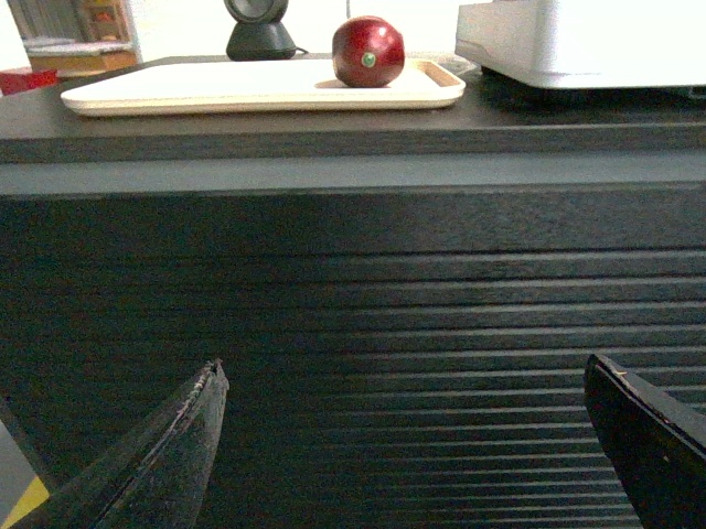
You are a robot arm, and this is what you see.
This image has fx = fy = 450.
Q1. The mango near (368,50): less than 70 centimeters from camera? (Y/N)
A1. Y

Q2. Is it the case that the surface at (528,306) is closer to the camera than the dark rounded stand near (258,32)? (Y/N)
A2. Y

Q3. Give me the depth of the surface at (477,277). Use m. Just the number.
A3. 0.311

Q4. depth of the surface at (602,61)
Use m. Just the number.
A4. 0.283

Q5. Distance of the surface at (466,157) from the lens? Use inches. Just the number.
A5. 10.8

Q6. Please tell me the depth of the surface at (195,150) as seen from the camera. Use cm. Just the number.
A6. 27.8

